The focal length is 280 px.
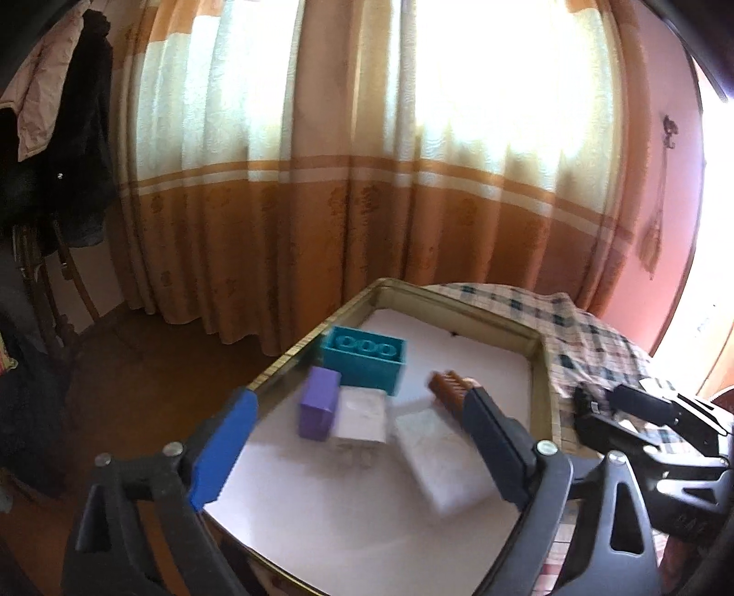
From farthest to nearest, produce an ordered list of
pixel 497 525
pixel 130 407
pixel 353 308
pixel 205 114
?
pixel 130 407 > pixel 205 114 > pixel 353 308 > pixel 497 525

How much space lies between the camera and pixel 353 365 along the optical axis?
21.1cm

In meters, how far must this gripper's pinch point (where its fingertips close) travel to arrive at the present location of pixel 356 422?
0.062

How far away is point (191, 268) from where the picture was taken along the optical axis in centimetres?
101.8

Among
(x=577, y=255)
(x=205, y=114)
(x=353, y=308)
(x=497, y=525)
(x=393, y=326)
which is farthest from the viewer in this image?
(x=205, y=114)

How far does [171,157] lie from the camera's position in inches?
30.13

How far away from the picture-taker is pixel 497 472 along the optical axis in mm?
71

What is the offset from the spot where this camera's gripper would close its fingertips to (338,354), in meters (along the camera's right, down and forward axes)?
(-0.015, -0.004, 0.078)

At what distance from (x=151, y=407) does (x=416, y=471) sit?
107.6cm

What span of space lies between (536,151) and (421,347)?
604mm

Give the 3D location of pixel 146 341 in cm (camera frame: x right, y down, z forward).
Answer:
(-103.3, 13.4, 107.2)

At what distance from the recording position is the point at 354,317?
0.283m

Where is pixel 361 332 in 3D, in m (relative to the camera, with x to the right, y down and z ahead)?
(0.002, 0.015, 0.231)

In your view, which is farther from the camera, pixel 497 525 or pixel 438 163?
pixel 438 163

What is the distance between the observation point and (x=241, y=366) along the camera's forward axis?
1024 mm

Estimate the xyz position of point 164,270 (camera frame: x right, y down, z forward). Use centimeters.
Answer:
(-87.4, -19.6, 103.5)

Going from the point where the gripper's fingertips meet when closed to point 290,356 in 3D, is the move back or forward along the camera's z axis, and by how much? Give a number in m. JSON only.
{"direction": "forward", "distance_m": 0.062}

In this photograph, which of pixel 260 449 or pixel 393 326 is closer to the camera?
pixel 260 449

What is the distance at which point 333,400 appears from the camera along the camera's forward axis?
6.85 inches

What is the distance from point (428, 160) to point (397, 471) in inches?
25.00

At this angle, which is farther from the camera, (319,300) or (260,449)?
(319,300)

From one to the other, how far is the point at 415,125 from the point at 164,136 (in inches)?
37.00

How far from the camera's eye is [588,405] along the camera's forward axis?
0.657 ft

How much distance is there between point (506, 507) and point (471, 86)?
0.770 meters

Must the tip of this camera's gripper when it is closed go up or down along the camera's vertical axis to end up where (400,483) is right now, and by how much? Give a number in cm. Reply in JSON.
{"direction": "down", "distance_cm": 7.7}

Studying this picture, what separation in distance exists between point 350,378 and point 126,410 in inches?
42.86

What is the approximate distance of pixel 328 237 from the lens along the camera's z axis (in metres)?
0.714
